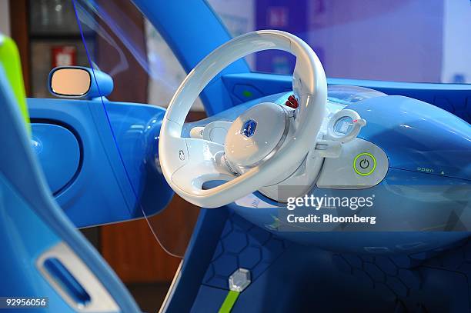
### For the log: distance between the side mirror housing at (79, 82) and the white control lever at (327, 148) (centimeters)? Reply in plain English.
Around 74 centimeters, point to point.

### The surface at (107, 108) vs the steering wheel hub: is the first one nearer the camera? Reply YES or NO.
NO.

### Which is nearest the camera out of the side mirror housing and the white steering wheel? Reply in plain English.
The white steering wheel is closer.

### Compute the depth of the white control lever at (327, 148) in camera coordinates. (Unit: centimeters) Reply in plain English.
168 centimeters from the camera.

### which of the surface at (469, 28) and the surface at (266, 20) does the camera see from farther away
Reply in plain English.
I'd go with the surface at (266, 20).

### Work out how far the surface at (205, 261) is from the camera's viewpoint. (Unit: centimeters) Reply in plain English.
I'd say 225 centimeters.

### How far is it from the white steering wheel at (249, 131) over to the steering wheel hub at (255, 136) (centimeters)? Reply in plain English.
Estimated: 3 centimeters.

